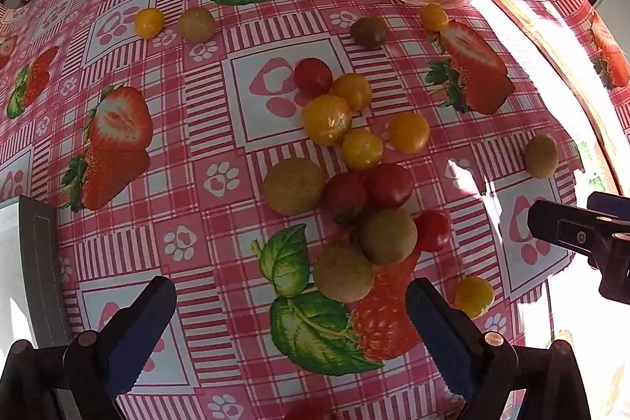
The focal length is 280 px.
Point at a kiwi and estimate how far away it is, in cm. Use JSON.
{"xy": [387, 237], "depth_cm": 11.1}
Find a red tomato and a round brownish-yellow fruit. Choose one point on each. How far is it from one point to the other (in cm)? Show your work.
Red tomato: pixel (390, 184), depth ≈ 11.8 cm
Round brownish-yellow fruit: pixel (293, 184), depth ≈ 11.8 cm
Offset in the image plane ≈ 4.2 cm
Depth offset = 11.8 - 11.8 = 0.0 cm
Total distance = √(offset in the image plane² + depth offset²) = √(4.2² + 0.0²) = 4.2 cm
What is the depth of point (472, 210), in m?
0.13
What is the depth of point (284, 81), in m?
0.15
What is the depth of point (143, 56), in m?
0.16
